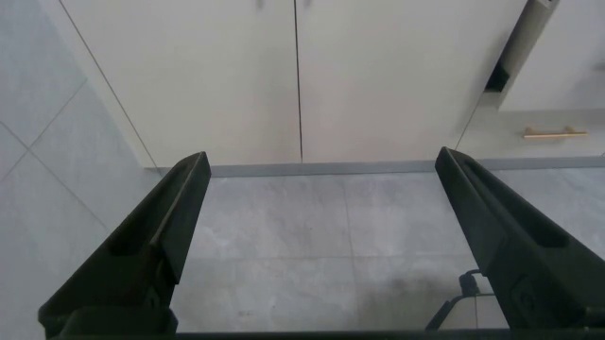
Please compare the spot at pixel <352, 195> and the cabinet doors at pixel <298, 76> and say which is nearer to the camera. the cabinet doors at pixel <298, 76>
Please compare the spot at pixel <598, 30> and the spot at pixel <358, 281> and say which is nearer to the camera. the spot at pixel <598, 30>
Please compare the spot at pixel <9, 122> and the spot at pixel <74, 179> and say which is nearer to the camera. the spot at pixel <9, 122>
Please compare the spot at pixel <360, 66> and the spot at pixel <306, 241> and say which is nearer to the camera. the spot at pixel <360, 66>
